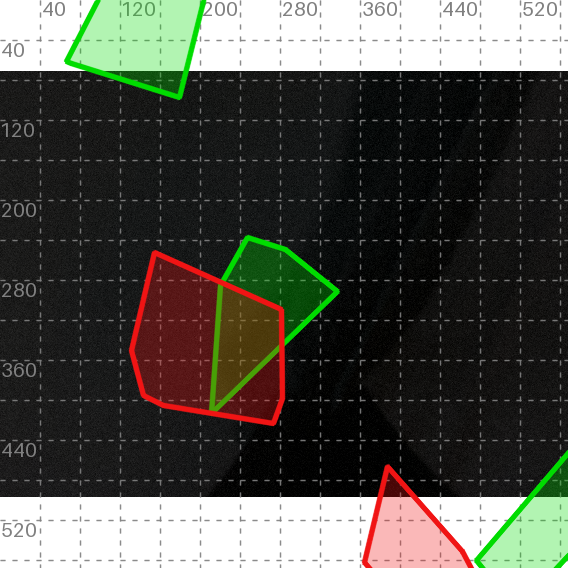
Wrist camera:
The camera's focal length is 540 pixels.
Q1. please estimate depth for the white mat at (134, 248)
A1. 42.8 cm, roughly.

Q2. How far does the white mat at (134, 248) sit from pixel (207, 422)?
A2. Straight line: 14.7 cm.

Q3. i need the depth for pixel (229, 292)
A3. 40.1 cm or so.

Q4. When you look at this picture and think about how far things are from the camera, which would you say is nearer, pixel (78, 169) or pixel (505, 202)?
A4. Closer: pixel (505, 202)

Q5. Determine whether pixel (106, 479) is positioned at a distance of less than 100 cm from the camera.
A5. Yes

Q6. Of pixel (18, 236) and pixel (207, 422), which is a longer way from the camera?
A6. Pixel (18, 236) is farther.

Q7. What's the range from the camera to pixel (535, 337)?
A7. Its depth is about 33.5 cm.

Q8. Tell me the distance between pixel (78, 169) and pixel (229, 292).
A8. My estimate is 17.0 cm.

